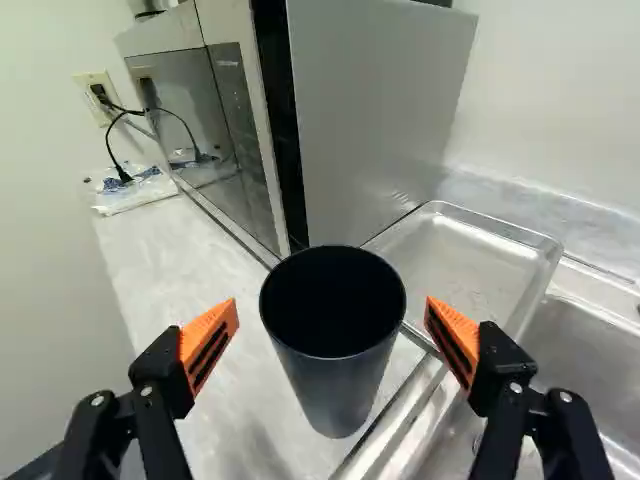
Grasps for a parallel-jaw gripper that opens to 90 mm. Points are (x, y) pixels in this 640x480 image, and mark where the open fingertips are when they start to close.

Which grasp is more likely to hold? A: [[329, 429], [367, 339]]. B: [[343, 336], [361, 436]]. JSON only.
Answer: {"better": "B", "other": "slips"}

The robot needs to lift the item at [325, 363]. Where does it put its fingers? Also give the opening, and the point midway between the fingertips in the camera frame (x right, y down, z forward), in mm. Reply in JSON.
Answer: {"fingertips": [[256, 350], [408, 357]], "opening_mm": 90, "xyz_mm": [0, 61, 139]}

